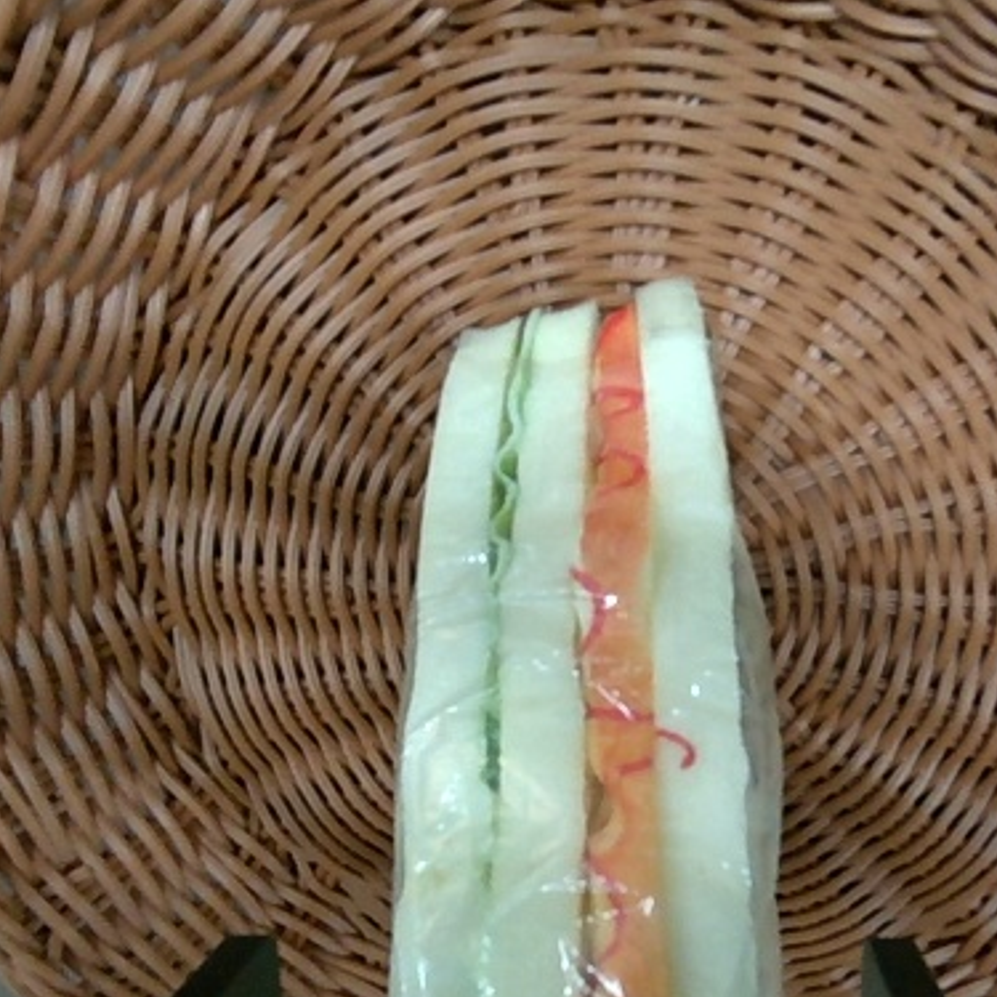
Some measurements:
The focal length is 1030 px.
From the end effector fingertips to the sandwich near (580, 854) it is 0.038 metres.
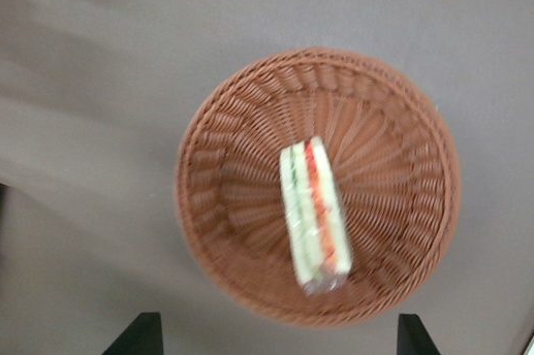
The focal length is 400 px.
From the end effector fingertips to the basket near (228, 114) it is 0.292 metres.
